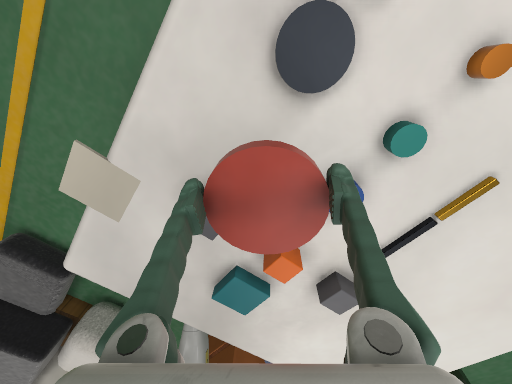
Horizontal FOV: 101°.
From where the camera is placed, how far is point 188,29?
228mm

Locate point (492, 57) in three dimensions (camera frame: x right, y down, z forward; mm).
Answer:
(232, -132, 209)

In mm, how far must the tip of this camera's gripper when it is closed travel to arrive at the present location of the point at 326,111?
148

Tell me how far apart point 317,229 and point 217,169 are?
9.4 centimetres

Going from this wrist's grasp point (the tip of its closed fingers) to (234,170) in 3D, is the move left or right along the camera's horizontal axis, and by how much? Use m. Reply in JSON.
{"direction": "left", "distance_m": 0.023}

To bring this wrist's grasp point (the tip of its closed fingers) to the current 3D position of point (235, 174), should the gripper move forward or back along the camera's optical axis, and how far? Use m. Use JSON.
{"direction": "back", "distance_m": 0.020}

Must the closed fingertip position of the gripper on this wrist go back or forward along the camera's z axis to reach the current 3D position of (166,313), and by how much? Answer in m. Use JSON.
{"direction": "back", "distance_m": 0.084}

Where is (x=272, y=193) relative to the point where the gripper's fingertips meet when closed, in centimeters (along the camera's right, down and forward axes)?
(0.6, 0.3, -1.4)

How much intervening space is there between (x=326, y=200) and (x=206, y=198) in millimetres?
93

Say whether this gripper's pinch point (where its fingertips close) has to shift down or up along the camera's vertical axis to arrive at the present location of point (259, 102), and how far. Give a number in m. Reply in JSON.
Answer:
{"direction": "up", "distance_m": 0.106}

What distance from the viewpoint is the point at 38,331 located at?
1525 millimetres

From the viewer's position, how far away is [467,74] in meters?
0.23

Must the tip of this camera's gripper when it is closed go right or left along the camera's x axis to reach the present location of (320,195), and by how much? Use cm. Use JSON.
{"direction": "right", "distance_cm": 4.2}

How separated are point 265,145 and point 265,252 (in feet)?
0.32

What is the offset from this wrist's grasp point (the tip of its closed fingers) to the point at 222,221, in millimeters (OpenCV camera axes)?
(-35, 27, 2)

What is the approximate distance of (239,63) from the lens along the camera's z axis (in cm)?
24.0

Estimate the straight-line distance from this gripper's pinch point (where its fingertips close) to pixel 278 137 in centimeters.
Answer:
12.4

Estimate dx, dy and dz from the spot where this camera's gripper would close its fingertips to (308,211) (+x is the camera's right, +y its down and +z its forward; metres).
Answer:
(0.034, 0.017, -0.008)

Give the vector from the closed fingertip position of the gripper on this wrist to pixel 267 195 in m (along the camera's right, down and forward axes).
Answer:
(0.002, 0.005, -0.013)

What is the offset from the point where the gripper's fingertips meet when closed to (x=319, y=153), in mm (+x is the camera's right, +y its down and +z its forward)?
(78, -49, 107)
